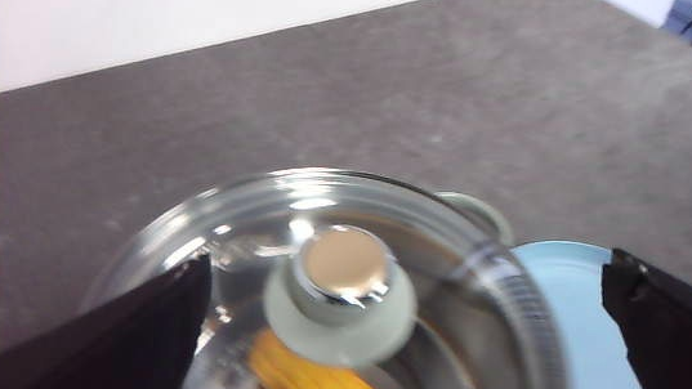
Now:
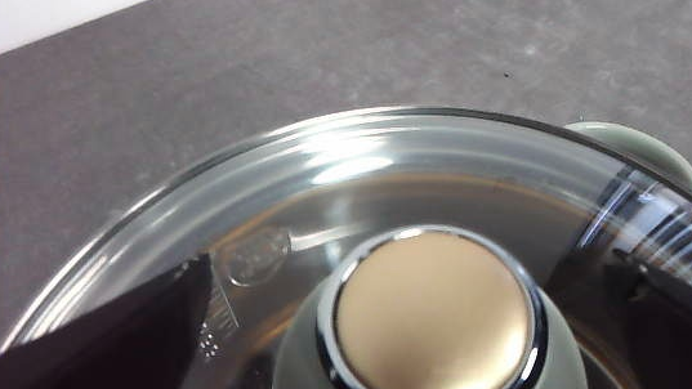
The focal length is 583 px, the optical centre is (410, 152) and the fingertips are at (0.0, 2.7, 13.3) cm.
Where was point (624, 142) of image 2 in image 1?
[469, 205]
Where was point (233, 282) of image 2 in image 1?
[222, 268]
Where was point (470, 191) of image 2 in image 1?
[382, 228]
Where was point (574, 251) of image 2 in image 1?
[444, 275]
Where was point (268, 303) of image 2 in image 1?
[239, 290]
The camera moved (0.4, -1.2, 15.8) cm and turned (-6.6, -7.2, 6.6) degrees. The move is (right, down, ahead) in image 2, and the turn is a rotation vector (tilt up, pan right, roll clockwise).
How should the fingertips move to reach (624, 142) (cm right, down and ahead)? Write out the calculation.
Same point in image 1: (469, 205)
Lens distortion: small
Without the rotation = (469, 205) rotated by (6.6, 7.2, -6.6) degrees = (546, 127)
Disparity in x = 546 - 624 = -78 px
Pixels from centre = 546 - 410 = 136 px
Depth = (focal length · move right - pixels from centre · move ahead) / disparity = (583 · 0.4 - 136 · 15.8) / (-78) = (233.2 - 2148.8) / (-78) = -1915.6 / (-78) = 24.6 cm
Right of the camera = (x - centre x) · depth / focal length = (624 - 410) · 24.6 / 583 = 9.0 cm
Down from the camera = (y - centre y) · depth / focal length = (142 - 152) · 24.6 / 583 = -0.4 cm
From the fingertips = (right, down, depth) - fingertips = (9.0, -0.4, 24.6) - (0.0, 2.7, 13.3) = (9.0, -3.1, 11.3) cm
Would closing now pinch that exact spot? no
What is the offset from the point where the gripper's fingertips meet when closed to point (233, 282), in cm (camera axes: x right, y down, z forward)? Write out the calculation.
Same point in image 1: (222, 268)
Lens distortion: small
Without the rotation = (222, 268) rotated by (6.6, 7.2, -6.6) degrees = (313, 213)
Disparity in x = 313 - 233 = 80 px
Pixels from centre = 313 - 410 = -97 px
Depth = (focal length · move right - pixels from centre · move ahead) / disparity = (583 · 0.4 - (-97) · 15.8) / 80 = (233.2 - (-1532.6)) / 80 = 1765.8 / 80 = 22.1 cm
Right of the camera = (x - centre x) · depth / focal length = (233 - 410) · 22.1 / 583 = -6.7 cm
Down from the camera = (y - centre y) · depth / focal length = (282 - 152) · 22.1 / 583 = 4.9 cm
From the fingertips = (right, down, depth) - fingertips = (-6.7, 4.9, 22.1) - (0.0, 2.7, 13.3) = (-6.7, 2.2, 8.8) cm
Would closing now pinch that exact spot? no
